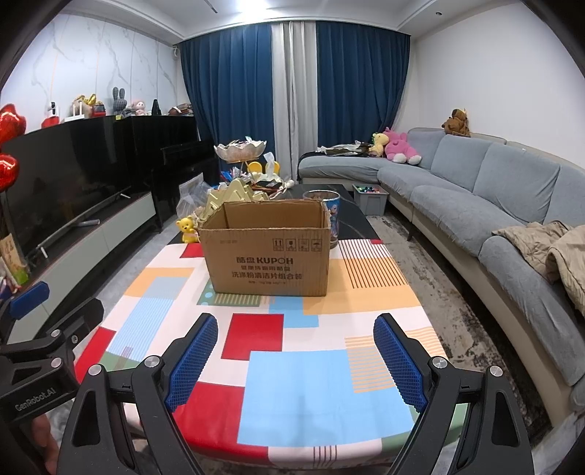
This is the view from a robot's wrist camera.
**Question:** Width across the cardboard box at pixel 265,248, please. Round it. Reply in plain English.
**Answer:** 9 inches, roughly.

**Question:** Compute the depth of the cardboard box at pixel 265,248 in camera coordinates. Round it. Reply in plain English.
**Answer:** It's about 15 inches away.

